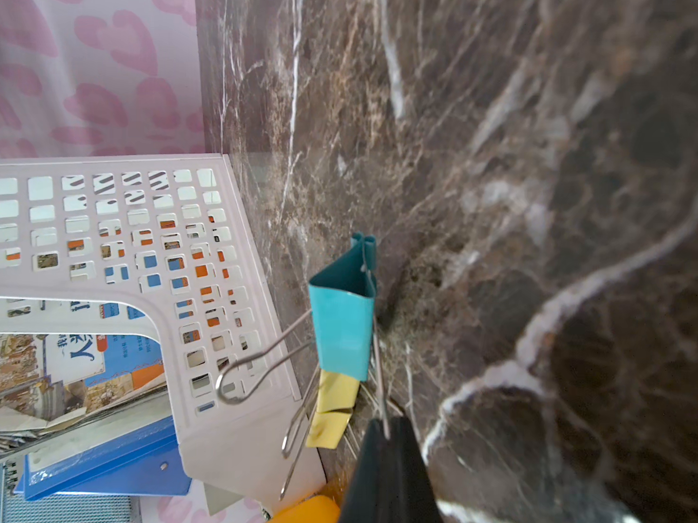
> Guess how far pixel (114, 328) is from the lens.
34 cm
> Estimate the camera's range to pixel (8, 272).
26 cm
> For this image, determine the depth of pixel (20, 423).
32 cm
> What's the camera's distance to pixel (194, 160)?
35 cm
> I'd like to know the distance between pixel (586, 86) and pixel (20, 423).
46 cm
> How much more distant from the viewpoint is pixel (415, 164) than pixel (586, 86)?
5 cm
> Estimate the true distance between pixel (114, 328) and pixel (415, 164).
35 cm
